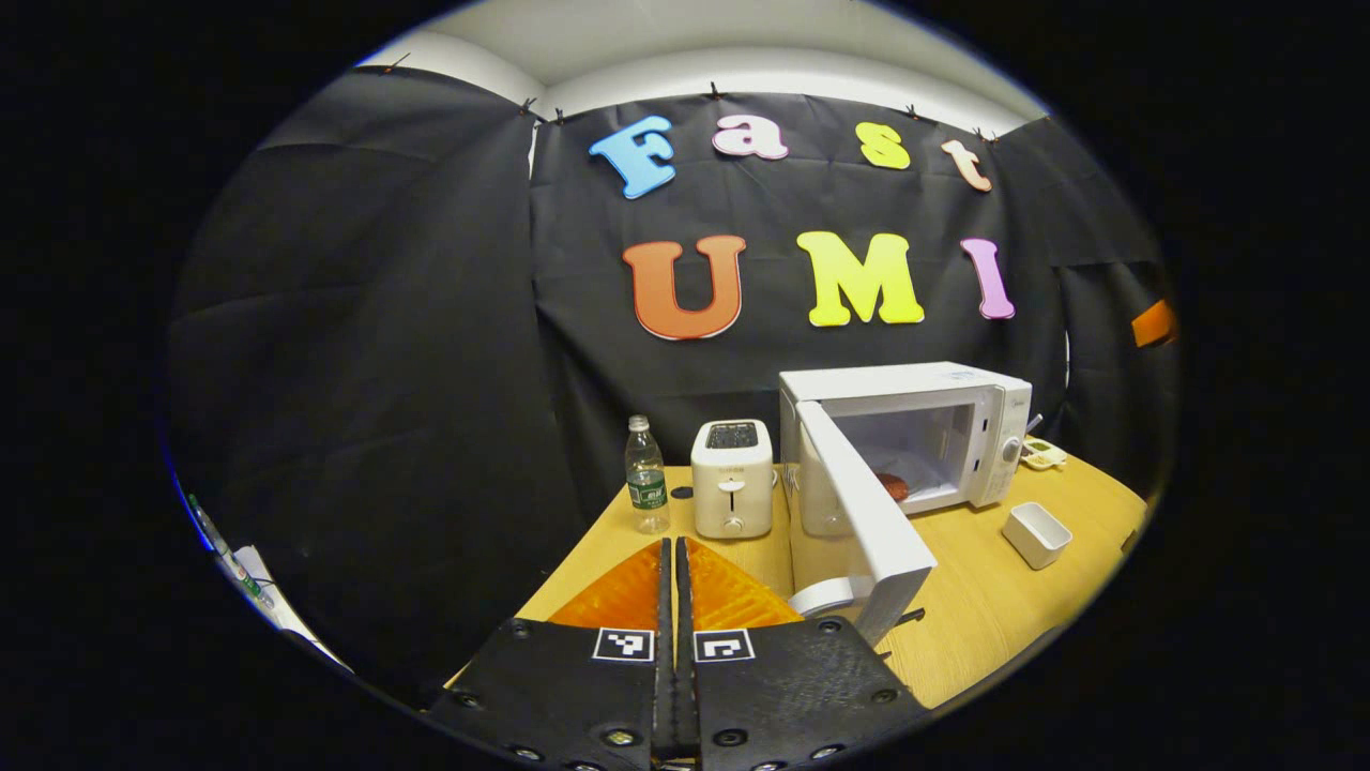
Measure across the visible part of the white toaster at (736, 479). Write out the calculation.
True span ≈ 11.1 cm
Edges: (693, 479), (773, 479)
Span in the image = 773 − 693 = 80 px
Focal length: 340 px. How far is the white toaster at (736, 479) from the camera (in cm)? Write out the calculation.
Distance = focal length × true span / span in the image = 340 × 11.1 / 80 = 47.2 cm
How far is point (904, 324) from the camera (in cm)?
75.0
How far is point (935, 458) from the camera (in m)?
0.47
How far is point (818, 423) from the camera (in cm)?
30.0
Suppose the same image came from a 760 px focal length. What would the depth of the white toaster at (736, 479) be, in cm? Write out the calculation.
Distance = focal length × true span / span in the image = 760 × 11.1 / 80 = 105.5 cm
